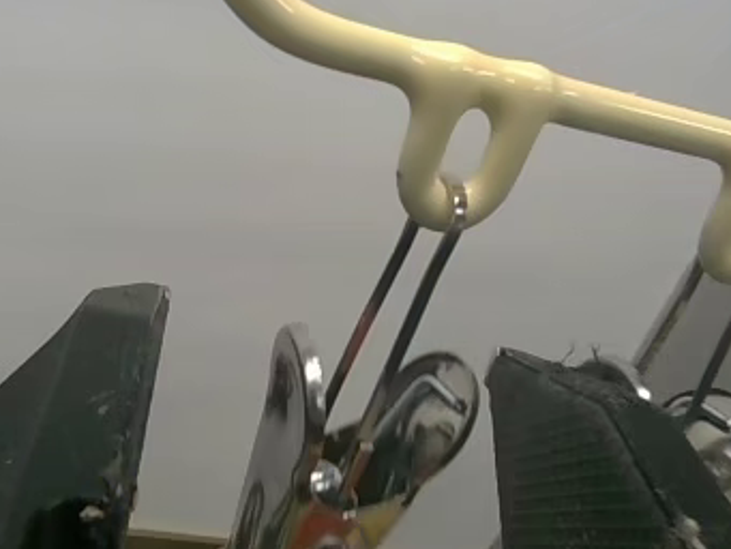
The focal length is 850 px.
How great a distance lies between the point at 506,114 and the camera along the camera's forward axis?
14.8 cm

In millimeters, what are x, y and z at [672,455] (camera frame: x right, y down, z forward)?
(28, 17, 80)

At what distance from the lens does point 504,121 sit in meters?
0.150

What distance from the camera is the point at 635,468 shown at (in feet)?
0.254

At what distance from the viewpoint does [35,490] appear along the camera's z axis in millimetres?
64

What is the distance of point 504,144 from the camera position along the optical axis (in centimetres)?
15.8

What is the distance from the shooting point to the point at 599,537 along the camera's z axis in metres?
0.079

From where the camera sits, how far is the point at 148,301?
3.65 inches

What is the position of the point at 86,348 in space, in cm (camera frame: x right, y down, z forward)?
(-2.7, 0.7, 7.8)

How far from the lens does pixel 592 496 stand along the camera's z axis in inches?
3.20

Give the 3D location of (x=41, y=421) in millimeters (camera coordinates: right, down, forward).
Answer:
(-28, 12, 69)

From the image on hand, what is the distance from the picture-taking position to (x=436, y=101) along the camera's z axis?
148 millimetres
